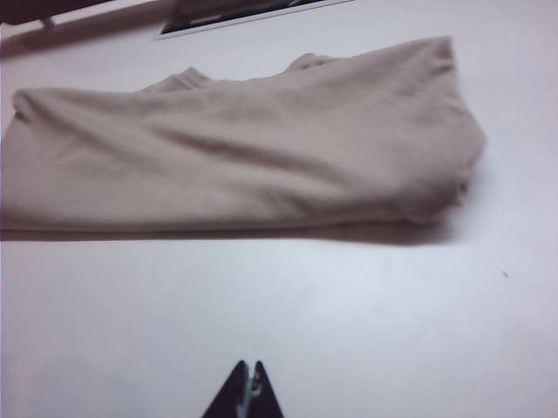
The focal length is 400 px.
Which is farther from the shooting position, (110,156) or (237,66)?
(237,66)

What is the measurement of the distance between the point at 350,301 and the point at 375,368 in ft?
0.150

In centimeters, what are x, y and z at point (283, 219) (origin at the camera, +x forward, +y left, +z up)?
(31.6, 0.0, -1.0)

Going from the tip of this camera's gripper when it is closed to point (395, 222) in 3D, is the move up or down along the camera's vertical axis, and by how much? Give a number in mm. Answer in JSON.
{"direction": "up", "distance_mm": 26}

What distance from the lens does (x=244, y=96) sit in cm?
42.4

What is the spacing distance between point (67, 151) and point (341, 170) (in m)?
0.332

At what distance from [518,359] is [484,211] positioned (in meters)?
0.104

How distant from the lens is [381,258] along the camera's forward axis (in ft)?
0.925

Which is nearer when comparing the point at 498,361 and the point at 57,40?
the point at 498,361

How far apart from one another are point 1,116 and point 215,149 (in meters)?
0.413

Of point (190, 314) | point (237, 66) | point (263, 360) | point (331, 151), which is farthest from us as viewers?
point (237, 66)

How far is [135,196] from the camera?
0.394m

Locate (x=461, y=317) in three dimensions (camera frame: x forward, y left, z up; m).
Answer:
(0.241, -0.108, -0.067)

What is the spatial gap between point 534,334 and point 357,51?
345mm

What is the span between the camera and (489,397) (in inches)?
8.33

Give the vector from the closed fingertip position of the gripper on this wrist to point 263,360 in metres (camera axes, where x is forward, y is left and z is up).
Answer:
(0.161, 0.004, -0.061)

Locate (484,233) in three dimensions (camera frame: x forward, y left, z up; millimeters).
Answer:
(273, -137, -18)

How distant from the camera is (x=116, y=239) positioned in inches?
14.36

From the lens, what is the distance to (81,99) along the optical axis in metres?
0.472

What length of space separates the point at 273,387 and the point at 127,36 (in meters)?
0.630

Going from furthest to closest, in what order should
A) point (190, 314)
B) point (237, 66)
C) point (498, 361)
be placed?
point (237, 66), point (190, 314), point (498, 361)

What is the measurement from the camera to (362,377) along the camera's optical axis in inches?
9.24

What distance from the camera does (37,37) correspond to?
783mm

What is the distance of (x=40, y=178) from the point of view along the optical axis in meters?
0.428

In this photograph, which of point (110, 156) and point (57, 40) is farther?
point (57, 40)

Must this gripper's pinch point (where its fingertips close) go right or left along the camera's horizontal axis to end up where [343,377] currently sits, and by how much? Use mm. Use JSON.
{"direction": "right", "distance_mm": 44}

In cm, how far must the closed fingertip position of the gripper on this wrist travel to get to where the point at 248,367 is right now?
17.5
